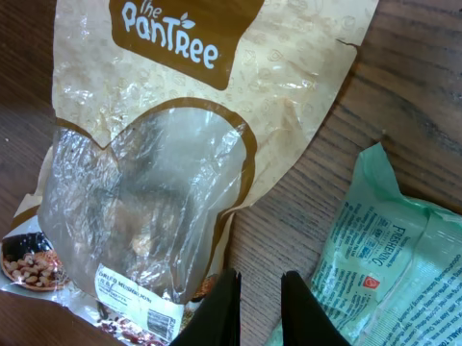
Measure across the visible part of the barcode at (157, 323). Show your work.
True span: about 1.4 cm
Edges: (148, 320), (173, 330)
Span in pixels = sqrt((173 - 148)^2 + (330 - 320)^2) = 27 px
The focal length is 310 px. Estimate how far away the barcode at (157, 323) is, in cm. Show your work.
Depth = focal length * true span / span in pixels = 310 * 1.4 / 27 = 16.1 cm
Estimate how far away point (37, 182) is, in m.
0.225
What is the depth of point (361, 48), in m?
0.126
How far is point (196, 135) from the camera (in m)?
0.146
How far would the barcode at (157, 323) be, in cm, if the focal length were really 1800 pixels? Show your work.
Depth = focal length * true span / span in pixels = 1800 * 1.4 / 27 = 93.3 cm
